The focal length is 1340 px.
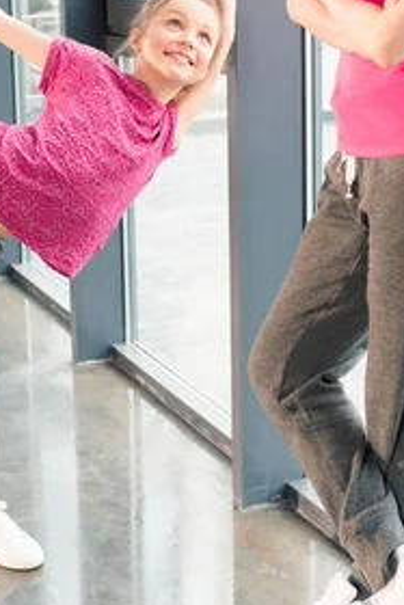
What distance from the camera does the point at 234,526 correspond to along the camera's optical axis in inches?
107

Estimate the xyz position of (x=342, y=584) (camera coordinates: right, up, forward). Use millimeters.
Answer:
(217, -435, 2145)

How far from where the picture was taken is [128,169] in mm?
2381

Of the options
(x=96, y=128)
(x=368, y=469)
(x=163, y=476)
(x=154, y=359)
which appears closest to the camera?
(x=368, y=469)

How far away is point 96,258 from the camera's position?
144 inches

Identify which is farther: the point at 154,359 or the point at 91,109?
the point at 154,359

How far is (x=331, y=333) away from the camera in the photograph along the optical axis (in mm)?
2039

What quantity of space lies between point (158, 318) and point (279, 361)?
1674 mm

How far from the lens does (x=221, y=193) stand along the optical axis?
323 cm

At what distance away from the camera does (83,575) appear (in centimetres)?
253

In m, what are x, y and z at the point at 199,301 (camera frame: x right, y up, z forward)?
(-0.01, 0.00, 3.59)

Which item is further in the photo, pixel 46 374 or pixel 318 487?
pixel 46 374

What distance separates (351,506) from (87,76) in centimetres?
91

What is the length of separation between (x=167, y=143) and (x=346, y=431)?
26.3 inches

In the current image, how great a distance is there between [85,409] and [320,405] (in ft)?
4.59

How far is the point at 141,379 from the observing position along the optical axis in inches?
138

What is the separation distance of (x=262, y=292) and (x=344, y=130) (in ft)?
2.69

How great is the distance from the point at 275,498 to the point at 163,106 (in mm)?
884

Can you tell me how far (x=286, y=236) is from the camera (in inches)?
106

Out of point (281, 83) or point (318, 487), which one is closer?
point (318, 487)

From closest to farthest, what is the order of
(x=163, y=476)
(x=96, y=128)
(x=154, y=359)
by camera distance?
(x=96, y=128), (x=163, y=476), (x=154, y=359)

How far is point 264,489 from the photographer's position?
2.80m

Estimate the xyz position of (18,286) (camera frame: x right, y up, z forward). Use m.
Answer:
(-0.63, 0.05, 4.55)
